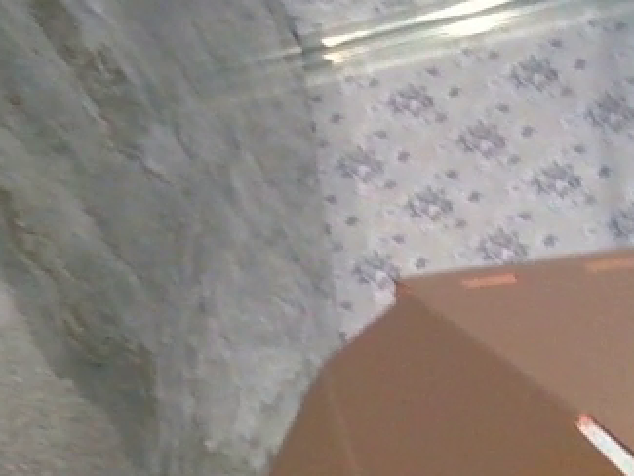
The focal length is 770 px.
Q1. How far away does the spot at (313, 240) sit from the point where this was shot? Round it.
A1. Approximately 66 centimeters

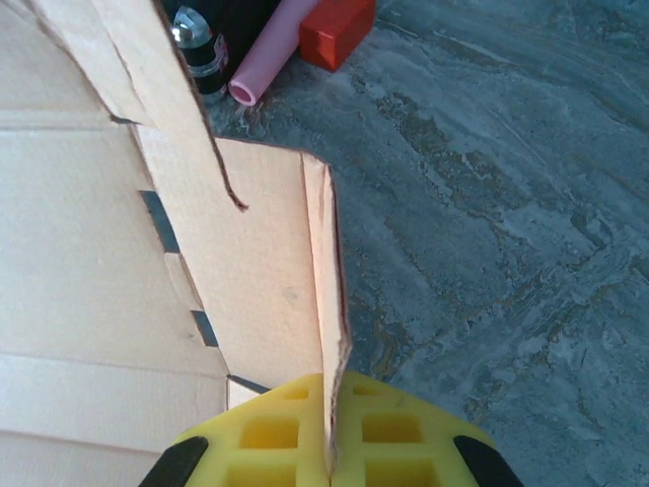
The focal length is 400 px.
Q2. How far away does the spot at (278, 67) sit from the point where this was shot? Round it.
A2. Approximately 27 centimeters

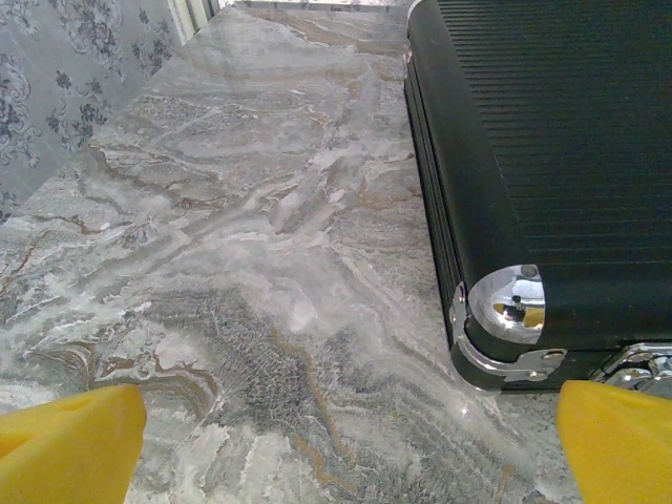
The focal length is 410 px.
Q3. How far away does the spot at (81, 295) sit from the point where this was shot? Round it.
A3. Approximately 19 centimeters

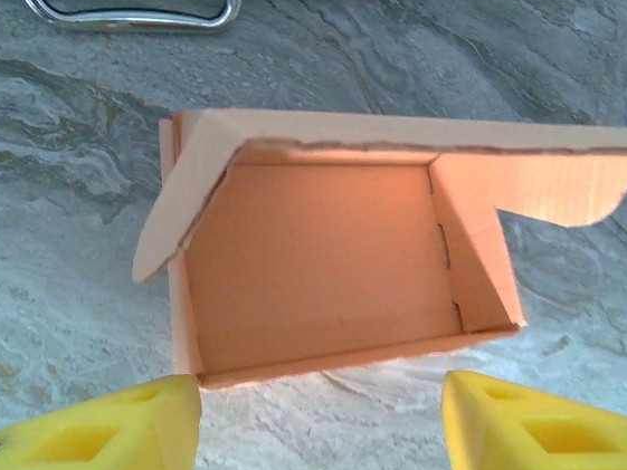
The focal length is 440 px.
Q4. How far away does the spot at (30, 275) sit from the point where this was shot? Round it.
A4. Approximately 18 centimeters

